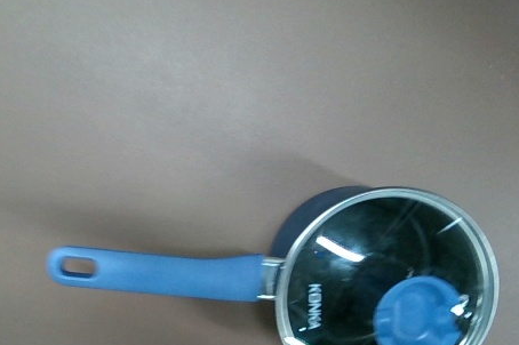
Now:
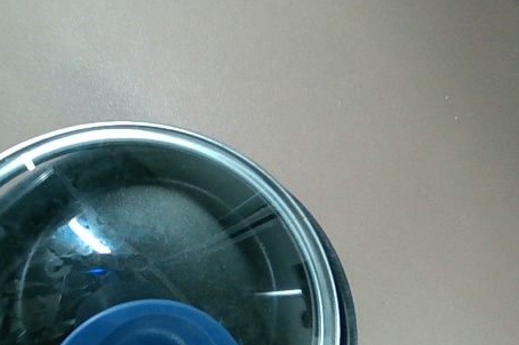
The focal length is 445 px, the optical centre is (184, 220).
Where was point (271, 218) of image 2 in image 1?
[421, 208]
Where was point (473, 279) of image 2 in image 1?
out of view
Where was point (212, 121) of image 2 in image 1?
[344, 148]
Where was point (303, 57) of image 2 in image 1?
[387, 84]
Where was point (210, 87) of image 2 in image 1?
[336, 128]
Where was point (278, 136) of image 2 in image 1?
[388, 139]
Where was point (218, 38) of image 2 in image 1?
[330, 96]
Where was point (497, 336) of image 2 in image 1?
out of view
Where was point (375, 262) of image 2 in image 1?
[476, 189]
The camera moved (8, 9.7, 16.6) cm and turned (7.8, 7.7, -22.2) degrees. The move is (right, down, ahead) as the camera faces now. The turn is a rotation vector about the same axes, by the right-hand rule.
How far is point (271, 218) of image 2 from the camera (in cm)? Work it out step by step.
Match in image 1: (421, 208)
Lens distortion: small
Corrected for the turn = (421, 208) rotated by (-7.8, -7.7, 22.2) degrees = (330, 342)
Shift in y = 342 - 218 = 124 px
Pixels from centre = 342 - 220 = 122 px
Depth = (focal length · move down - pixels from centre · move ahead) / shift = (445 · 9.7 - 122 · 16.6) / 124 = (4316.5 - 2025.2) / 124 = 2291.3 / 124 = 18.5 cm
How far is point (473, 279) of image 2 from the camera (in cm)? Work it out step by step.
Match in image 1: out of view, so can't triangulate
Estimated depth ≈ 27.7 cm
